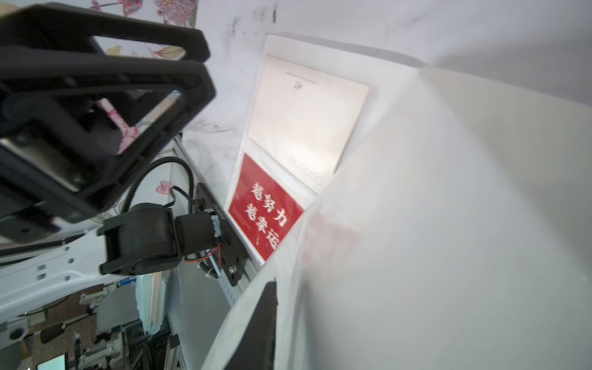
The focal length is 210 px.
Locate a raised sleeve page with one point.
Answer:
[448,224]

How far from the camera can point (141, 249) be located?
26.5 cm

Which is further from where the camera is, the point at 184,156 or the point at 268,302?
the point at 184,156

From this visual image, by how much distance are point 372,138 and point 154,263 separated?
307 millimetres

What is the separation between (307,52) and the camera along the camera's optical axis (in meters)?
0.193

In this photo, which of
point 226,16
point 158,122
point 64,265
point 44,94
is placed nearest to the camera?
point 44,94

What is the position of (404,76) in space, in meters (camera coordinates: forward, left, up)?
(0.134, -0.074, 0.061)

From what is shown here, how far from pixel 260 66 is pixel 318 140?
134 millimetres

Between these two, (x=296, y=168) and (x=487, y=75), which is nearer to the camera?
(x=487, y=75)

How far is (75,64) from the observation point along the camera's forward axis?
0.217 feet

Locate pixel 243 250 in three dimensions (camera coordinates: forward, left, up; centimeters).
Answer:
(30.7, 6.8, -10.0)

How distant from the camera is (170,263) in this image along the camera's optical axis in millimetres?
297

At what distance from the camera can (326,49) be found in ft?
0.584

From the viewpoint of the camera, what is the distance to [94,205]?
88 mm

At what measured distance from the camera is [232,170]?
31.6 cm

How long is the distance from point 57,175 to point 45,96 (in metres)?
0.027

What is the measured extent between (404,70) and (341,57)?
53 millimetres

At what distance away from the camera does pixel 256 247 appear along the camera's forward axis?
0.268 meters
